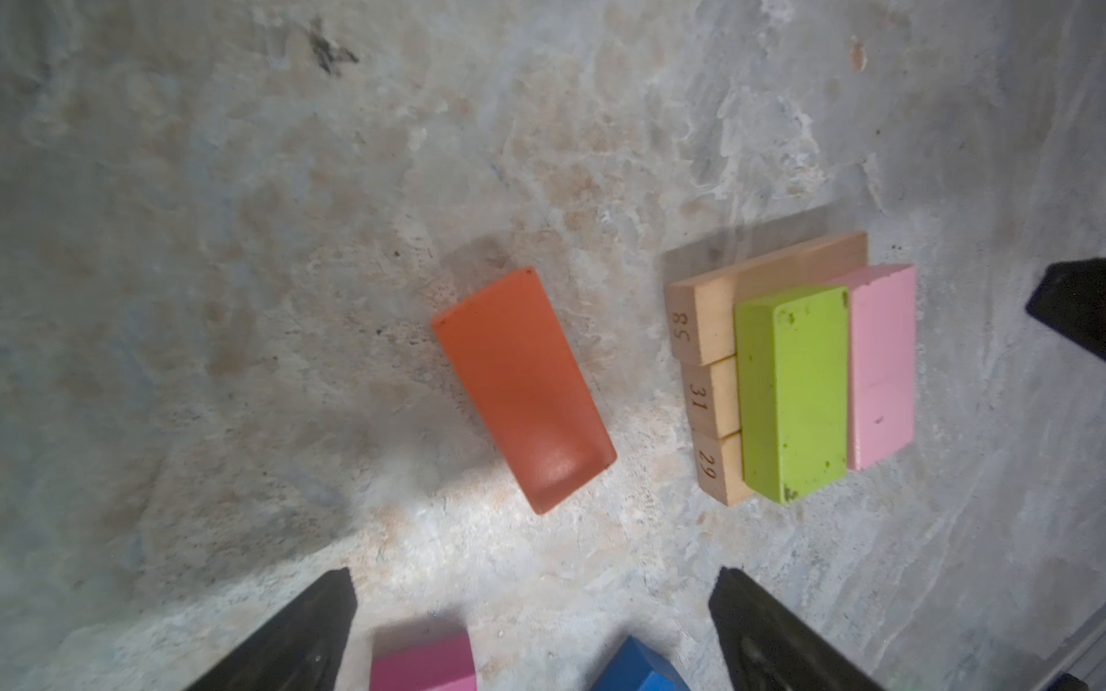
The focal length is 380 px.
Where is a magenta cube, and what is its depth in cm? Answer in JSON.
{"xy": [428, 668], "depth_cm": 11.5}
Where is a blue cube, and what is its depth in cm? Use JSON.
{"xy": [639, 670], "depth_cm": 14.0}
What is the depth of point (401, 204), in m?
0.10
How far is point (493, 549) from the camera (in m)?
0.13
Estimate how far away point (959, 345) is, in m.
0.19
